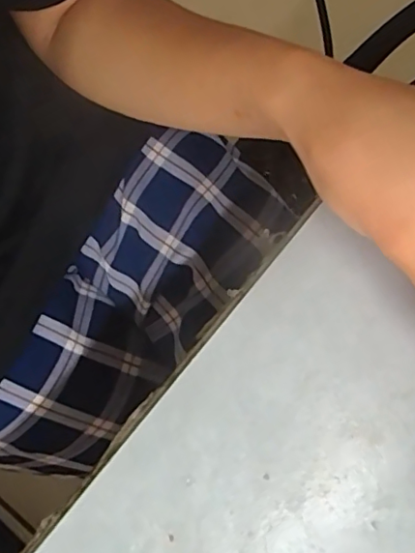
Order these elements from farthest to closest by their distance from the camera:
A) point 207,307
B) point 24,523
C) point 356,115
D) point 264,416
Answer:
point 24,523 → point 207,307 → point 264,416 → point 356,115

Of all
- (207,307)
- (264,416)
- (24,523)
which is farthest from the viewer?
(24,523)

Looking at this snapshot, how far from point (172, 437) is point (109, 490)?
3.0cm

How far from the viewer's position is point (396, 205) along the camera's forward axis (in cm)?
19.4

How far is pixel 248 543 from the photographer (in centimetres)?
21.0

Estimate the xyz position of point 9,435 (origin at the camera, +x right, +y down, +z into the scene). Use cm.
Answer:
(-13.3, 10.6, 37.5)

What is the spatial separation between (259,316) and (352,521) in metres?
0.082

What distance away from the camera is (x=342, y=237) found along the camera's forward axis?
23.3cm

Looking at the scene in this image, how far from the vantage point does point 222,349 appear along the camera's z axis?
22.4 centimetres

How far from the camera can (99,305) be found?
1.314 ft

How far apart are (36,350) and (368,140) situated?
0.259 meters

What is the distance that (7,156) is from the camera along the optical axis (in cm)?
32.8

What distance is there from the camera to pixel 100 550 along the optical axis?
207mm

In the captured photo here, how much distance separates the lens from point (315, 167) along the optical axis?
0.209 m

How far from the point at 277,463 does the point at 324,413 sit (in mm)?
26

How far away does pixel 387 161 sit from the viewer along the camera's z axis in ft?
0.622

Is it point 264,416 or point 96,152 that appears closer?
point 264,416

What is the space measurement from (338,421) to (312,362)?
24 millimetres

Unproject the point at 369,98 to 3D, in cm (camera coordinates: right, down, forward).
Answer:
(5.8, -6.5, 20.0)

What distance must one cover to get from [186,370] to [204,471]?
0.037 metres

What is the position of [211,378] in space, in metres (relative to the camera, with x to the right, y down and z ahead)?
(0.001, 0.040, 0.222)

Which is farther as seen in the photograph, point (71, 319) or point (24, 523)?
point (24, 523)
